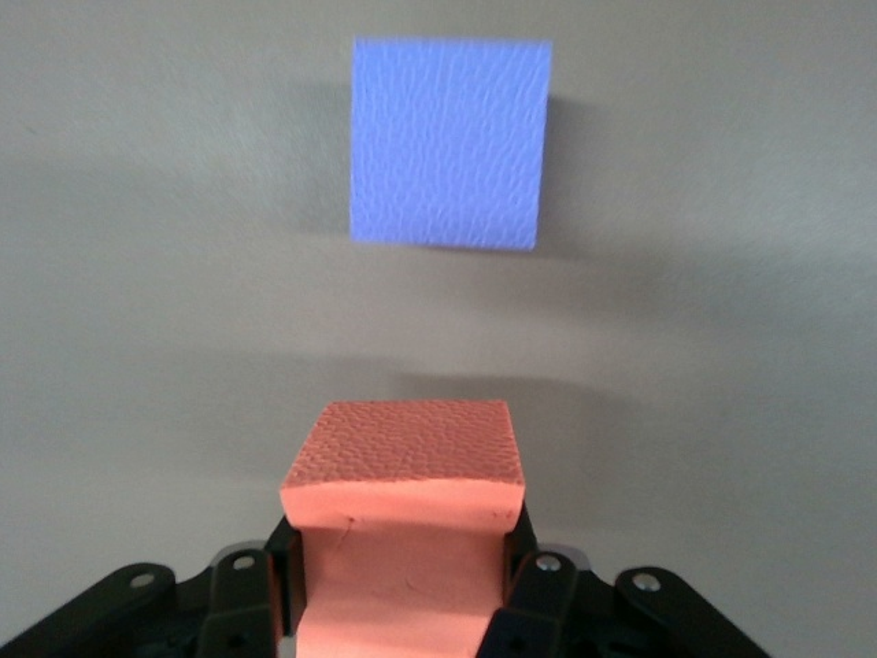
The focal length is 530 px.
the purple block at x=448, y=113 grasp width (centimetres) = 5.8
